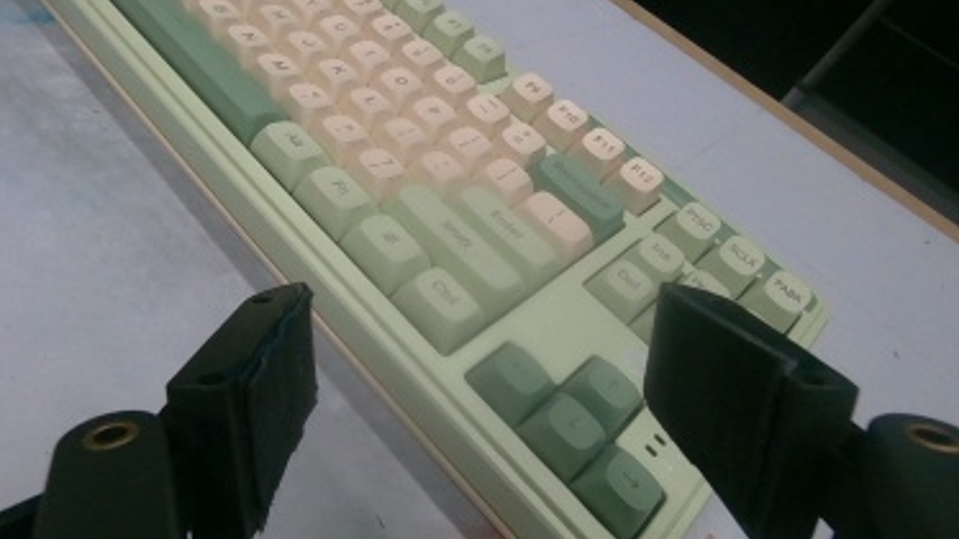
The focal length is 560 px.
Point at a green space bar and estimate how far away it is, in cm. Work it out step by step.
Position in the image: (201, 62)
Opposite edges: (180, 76), (214, 44)
Span in the image = sqrt((214 - 180)^2 + (76 - 44)^2) = 47 px
Real span ≈ 1.7 cm
Depth = focal length * real span / span in the image = 560 * 1.7 / 47 = 20.3 cm
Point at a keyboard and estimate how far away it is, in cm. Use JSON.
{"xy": [424, 186], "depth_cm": 17.8}
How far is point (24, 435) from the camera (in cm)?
12.8
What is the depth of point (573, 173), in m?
0.201
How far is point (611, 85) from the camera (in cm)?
34.1
